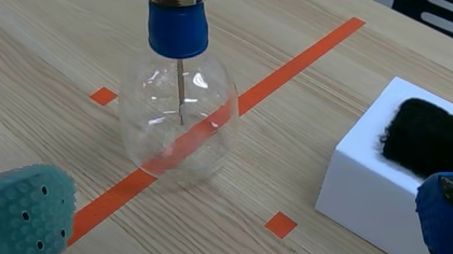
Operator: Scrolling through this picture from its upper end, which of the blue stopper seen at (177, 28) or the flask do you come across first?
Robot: The blue stopper.
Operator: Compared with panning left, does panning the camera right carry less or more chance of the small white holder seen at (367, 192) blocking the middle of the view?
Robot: More.
